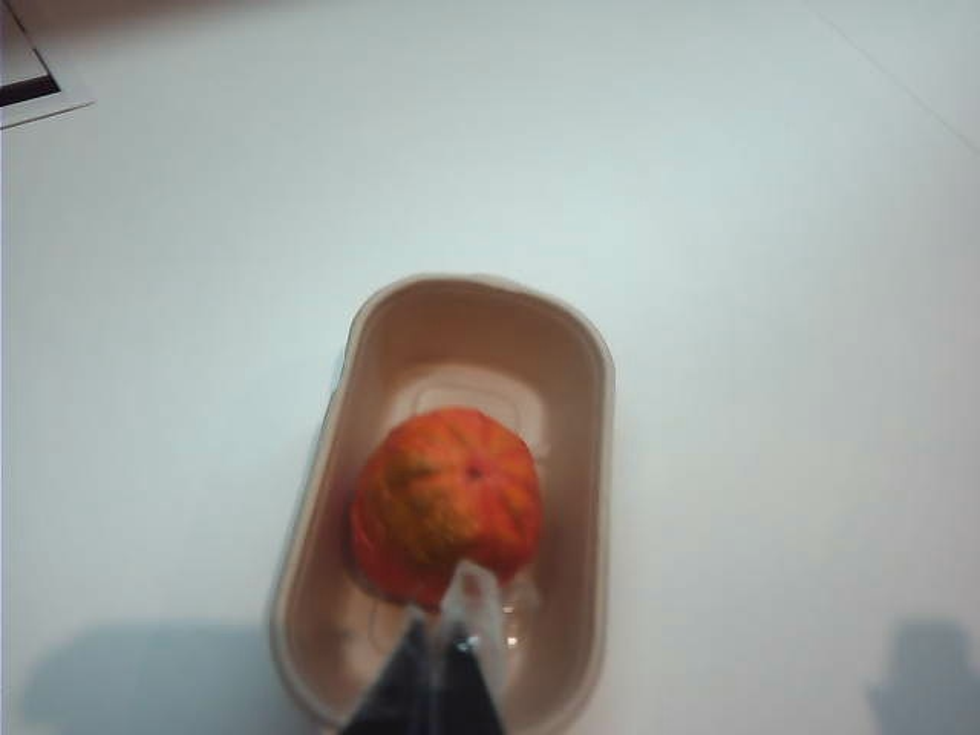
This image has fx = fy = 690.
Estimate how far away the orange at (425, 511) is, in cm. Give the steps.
Physical span ~ 7.0 cm
Edge pixels: (351, 539), (536, 470)
Span in the image = sqrt((536 - 351)**2 + (539 - 470)**2) = 197 px
Distance = focal length * physical span / span in the image = 690 * 7.0 / 197 = 24.5 cm
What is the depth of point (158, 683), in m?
0.253
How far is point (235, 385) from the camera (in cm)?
30.9
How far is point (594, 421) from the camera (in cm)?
28.6
